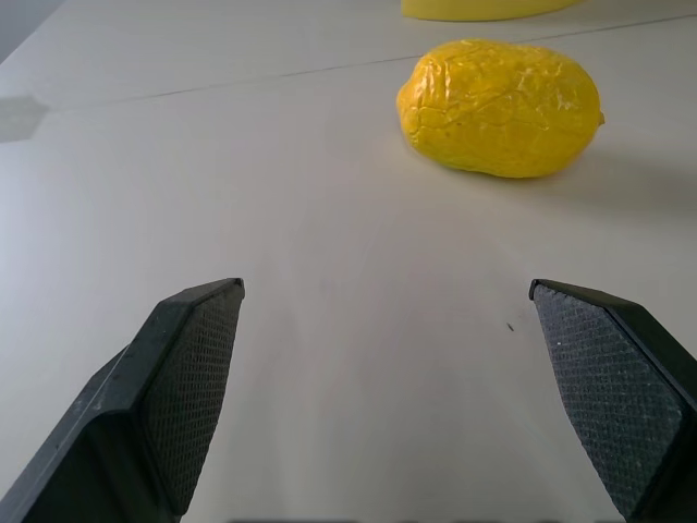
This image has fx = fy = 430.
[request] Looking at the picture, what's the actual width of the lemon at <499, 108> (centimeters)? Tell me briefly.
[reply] From the image, the width of the lemon at <499, 108> is estimated at 5.2 cm.
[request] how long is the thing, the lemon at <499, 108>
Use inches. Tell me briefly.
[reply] The longest visible dimension of the lemon at <499, 108> is 3.2 in.
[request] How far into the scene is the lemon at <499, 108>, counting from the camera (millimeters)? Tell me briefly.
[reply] The camera sees the lemon at <499, 108> at a depth of 164 mm.
